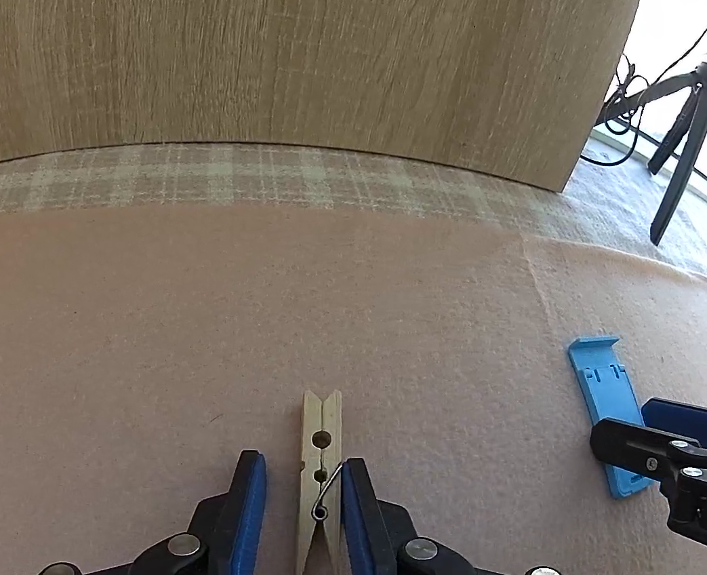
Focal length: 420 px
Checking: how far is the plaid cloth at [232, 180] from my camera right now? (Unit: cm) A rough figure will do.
20 centimetres
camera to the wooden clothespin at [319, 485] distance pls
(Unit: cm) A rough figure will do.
12 centimetres
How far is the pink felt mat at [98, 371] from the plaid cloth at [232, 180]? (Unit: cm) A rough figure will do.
11 centimetres
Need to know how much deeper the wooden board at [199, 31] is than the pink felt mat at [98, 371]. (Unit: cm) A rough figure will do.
4 centimetres
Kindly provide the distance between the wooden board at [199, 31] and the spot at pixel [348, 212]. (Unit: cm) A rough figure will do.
12 centimetres
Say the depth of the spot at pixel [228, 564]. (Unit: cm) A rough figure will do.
6 centimetres
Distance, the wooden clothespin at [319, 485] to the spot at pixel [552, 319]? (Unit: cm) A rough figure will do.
14 centimetres
